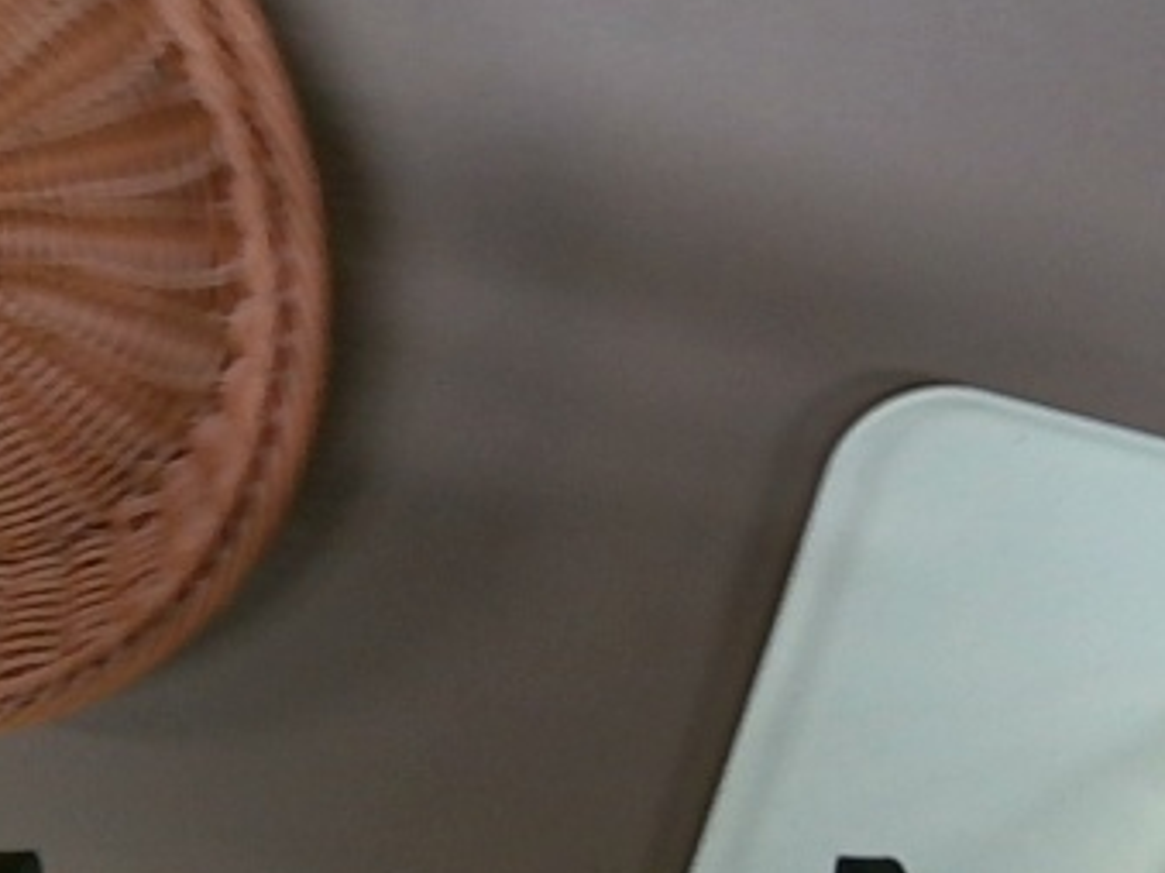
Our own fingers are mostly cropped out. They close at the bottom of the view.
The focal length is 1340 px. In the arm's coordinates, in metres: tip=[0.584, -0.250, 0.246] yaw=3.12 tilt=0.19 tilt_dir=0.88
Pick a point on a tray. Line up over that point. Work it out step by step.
Tray: at (1008, 668)
Where the gripper would land: (596, 371)
Offset right in the image ≈ 0.126 m
Offset up in the image ≈ -0.091 m
Image right, in the arm's axes = (cos(yaw), sin(yaw)) = (cos(3.12), sin(3.12)) = (-1.000, 0.022)
Image up, in the arm's axes = (-sin(yaw), cos(yaw)) = (-0.022, -1.000)
Move = offset right × image right + offset up × image up = 0.126 × (-1.000, 0.022) + (-0.091) × (-0.022, -1.000) = (-0.124, 0.094) m
Target = tip + move = (0.584, -0.250) + (-0.124, 0.094) = (0.460, -0.156) m
Length of the move = √((-0.124)² + 0.094²) = 0.156 m
Lined up already (within 0.02 m)? 0.156 ≥ 0.02, so no
